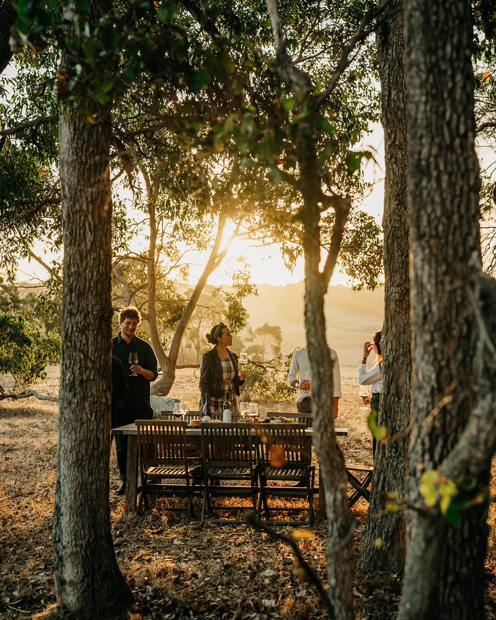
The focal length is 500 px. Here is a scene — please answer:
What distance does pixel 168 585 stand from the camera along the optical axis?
348 centimetres

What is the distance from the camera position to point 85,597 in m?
2.93

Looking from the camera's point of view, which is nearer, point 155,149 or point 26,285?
point 155,149

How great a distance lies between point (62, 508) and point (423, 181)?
8.79 ft

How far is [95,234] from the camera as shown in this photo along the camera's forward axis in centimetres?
300

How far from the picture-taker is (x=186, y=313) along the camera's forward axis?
39.3 feet

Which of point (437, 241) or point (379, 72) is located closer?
point (437, 241)

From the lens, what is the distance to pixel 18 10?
1821 millimetres

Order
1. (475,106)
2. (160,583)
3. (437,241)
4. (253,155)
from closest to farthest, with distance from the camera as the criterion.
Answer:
(437,241), (253,155), (160,583), (475,106)

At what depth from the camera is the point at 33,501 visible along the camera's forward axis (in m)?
5.73

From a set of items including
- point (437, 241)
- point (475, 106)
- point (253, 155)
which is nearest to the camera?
point (437, 241)

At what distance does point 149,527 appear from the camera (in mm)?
4809

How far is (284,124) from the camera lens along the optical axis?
3.47 meters

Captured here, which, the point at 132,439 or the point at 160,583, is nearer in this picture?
the point at 160,583

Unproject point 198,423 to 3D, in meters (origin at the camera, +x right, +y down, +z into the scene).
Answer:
(-0.53, 1.20, 5.35)

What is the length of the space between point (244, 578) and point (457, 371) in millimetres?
2748

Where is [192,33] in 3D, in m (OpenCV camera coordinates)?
(-0.61, -3.07, 5.58)

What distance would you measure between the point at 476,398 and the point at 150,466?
4.17 metres

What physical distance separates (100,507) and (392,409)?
2.17 metres

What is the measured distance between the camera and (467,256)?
1752 mm

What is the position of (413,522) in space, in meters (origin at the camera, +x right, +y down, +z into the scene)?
(0.60, 0.78, 1.83)

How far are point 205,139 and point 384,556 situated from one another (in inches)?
127

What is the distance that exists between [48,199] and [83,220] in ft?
17.9
